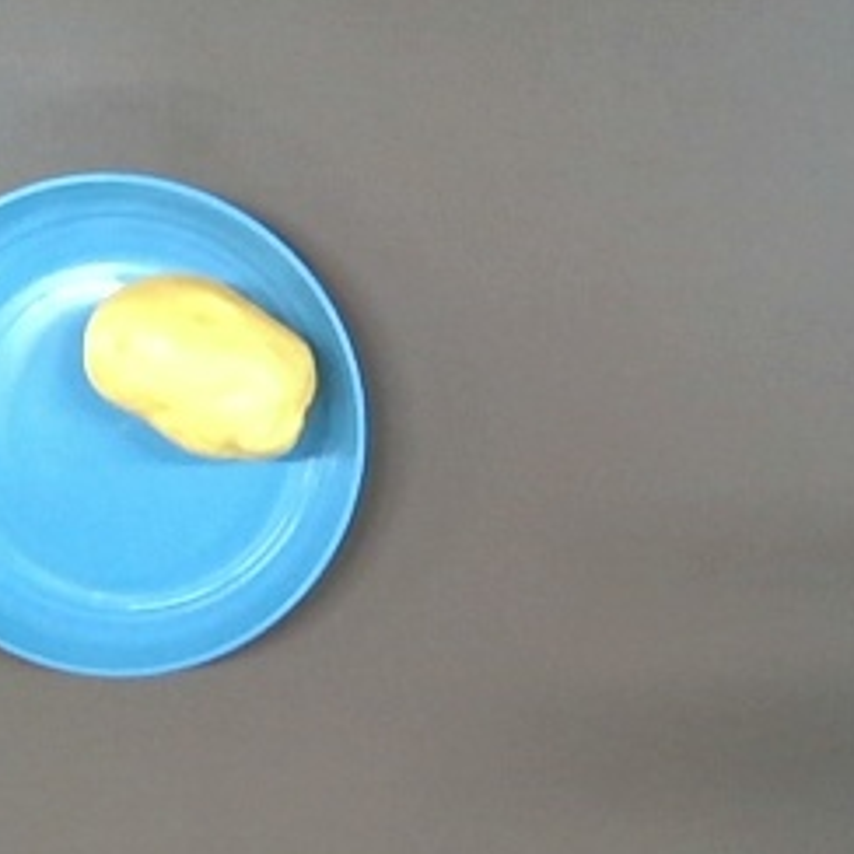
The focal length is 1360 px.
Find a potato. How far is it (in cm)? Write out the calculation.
Position in the image: (204, 369)
Opposite edges: (102, 300), (302, 430)
Size in the image = sqrt((302 - 102)**2 + (430 - 300)**2) = 239 px
Physical size ~ 9.0 cm
Depth = focal length * physical size / size in the image = 1360 * 9.0 / 239 = 51.2 cm
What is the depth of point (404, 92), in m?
0.541
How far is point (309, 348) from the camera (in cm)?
52.4
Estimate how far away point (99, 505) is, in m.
0.556
